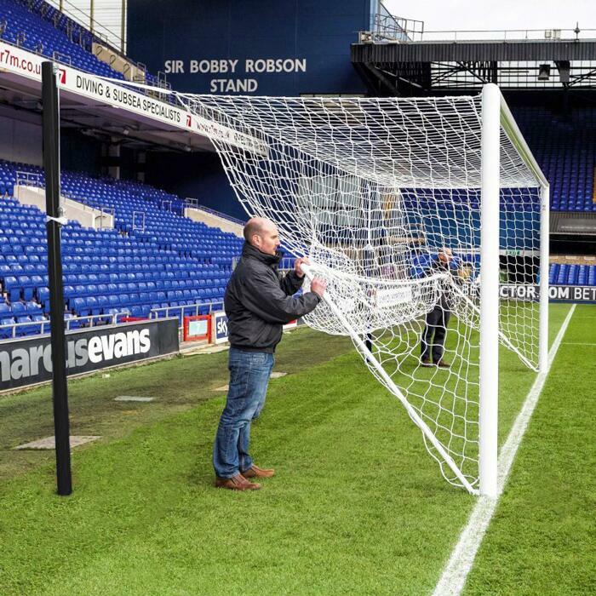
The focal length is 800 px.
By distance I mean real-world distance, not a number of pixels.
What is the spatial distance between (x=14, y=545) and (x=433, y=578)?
2.19m

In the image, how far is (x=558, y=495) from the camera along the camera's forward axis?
520 centimetres

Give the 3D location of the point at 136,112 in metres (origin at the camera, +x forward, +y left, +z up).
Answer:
(21.91, 4.40, 5.05)

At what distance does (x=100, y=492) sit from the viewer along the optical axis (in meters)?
5.25

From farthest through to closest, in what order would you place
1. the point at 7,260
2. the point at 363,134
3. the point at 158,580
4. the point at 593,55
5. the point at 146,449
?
1. the point at 593,55
2. the point at 7,260
3. the point at 363,134
4. the point at 146,449
5. the point at 158,580

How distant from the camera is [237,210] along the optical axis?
31766mm

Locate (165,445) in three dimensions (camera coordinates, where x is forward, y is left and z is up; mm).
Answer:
(6664, 1099, -1226)

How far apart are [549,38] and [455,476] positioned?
2512 centimetres

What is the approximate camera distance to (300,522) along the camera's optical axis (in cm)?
461

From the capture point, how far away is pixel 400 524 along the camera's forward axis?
459 centimetres

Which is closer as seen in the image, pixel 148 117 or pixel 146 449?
pixel 146 449

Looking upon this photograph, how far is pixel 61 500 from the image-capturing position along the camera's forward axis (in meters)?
5.10

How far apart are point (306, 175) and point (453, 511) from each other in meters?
5.55

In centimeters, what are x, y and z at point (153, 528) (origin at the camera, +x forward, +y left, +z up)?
(453, 81, -130)

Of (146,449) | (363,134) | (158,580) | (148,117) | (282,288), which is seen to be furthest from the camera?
(148,117)

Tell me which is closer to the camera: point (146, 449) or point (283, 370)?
point (146, 449)

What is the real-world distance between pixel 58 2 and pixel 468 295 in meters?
20.7

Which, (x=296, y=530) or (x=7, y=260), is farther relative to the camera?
(x=7, y=260)

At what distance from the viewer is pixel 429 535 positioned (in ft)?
14.5

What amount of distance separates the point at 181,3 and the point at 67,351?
24531 mm

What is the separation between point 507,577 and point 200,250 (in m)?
18.9

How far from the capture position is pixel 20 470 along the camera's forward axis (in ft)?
19.4

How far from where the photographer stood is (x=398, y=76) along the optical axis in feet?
98.4
